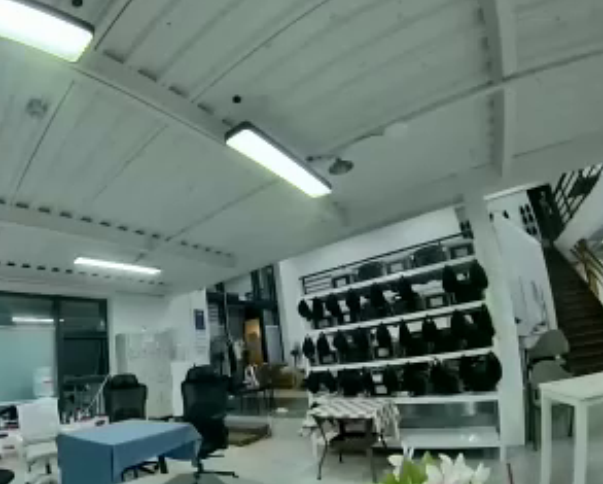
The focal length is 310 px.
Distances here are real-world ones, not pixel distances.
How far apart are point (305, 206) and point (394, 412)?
2.472 metres

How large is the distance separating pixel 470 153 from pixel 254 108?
91.51 inches

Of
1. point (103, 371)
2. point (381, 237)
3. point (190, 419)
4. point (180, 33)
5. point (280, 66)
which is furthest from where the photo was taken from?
point (381, 237)

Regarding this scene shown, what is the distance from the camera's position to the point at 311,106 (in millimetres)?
2411

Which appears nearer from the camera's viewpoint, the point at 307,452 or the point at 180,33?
the point at 180,33

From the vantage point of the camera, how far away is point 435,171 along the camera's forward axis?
362.0cm

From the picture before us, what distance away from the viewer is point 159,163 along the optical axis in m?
2.552

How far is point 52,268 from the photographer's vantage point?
3853mm

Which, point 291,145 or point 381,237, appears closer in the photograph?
point 291,145

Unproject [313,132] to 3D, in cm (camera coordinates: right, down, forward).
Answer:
(12.4, -90.8, 270.1)

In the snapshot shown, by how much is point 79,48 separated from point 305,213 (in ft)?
10.417

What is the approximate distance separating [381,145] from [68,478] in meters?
3.730

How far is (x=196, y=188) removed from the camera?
304.1 cm

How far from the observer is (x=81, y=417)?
11.724 feet

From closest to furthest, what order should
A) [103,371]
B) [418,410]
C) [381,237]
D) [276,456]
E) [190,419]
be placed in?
1. [190,419]
2. [276,456]
3. [418,410]
4. [103,371]
5. [381,237]

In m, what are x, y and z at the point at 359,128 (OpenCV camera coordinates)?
(0.504, -0.955, 2.761)

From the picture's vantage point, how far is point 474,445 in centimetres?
252.7

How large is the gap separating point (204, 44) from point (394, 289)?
282.4cm

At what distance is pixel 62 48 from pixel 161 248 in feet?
10.138

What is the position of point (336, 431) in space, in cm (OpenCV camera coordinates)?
(46.0, 189.7, 289.3)

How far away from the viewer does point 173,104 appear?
6.130 feet

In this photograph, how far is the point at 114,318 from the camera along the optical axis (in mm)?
4487

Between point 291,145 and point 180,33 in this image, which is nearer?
point 180,33
